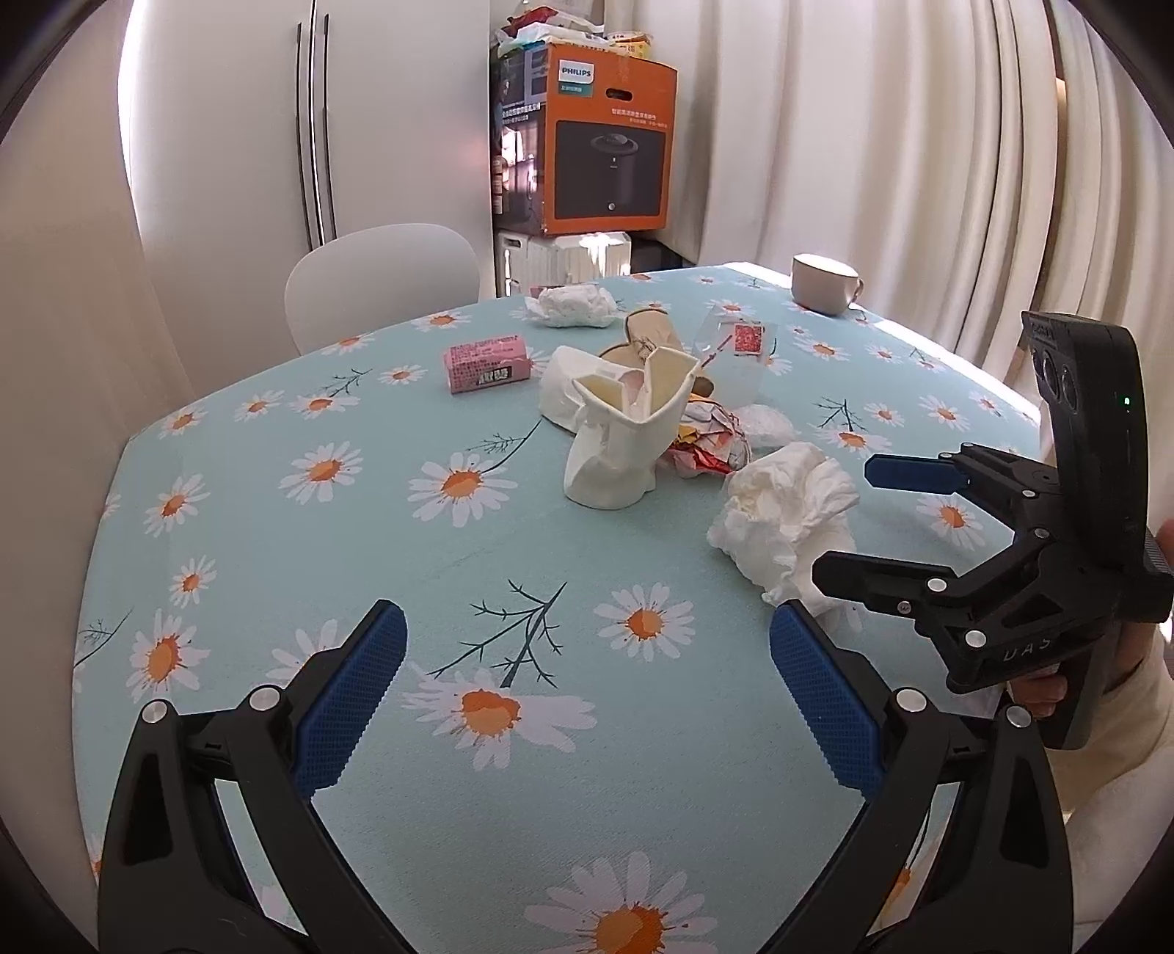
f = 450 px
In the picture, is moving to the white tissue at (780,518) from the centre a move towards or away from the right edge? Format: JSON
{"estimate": "towards"}
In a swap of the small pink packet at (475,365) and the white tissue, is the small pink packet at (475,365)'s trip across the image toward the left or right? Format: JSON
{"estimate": "right"}
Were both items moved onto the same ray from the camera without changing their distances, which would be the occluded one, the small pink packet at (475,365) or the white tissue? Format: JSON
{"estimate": "the small pink packet"}
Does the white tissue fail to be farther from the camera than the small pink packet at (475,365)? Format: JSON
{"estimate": "yes"}
